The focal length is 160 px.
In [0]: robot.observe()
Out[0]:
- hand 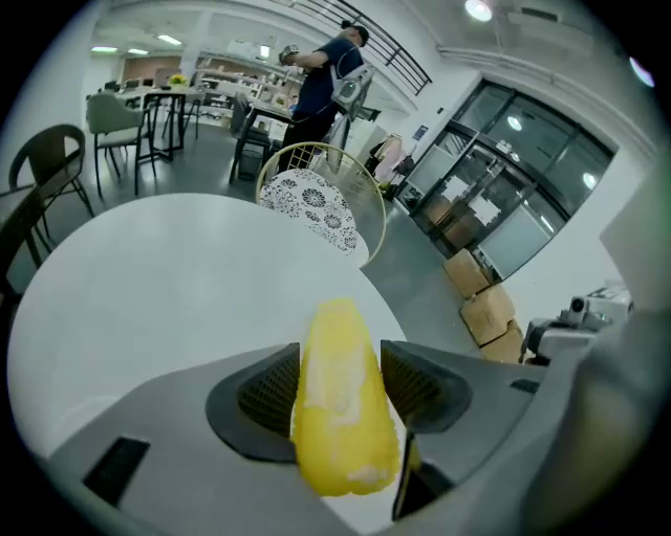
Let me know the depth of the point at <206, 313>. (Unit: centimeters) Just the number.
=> 12
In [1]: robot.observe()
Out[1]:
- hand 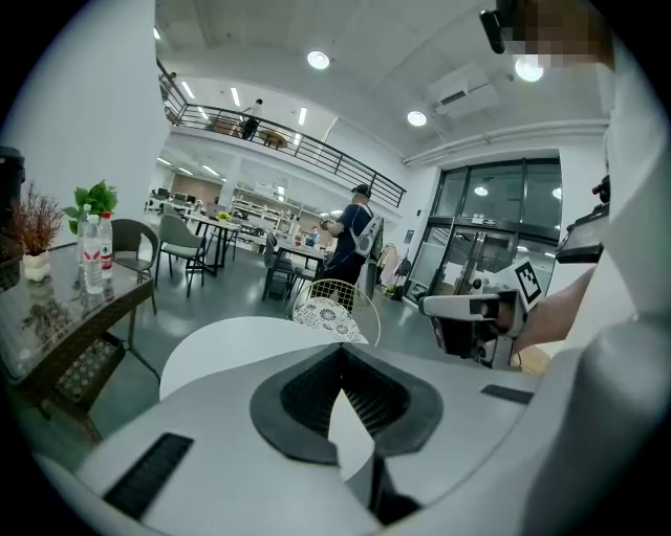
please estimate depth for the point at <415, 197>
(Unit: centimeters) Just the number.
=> 472
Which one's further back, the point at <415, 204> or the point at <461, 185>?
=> point at <415, 204>
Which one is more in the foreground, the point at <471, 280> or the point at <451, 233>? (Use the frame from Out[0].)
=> point at <471, 280>
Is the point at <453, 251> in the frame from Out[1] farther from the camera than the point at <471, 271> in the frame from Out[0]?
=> Yes
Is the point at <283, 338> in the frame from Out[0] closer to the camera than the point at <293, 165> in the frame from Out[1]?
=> Yes
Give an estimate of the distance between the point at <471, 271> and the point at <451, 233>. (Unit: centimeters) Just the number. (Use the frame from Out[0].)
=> 110
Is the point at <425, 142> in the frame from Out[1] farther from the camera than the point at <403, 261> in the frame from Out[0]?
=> Yes
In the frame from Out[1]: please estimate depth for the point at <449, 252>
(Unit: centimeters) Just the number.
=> 370
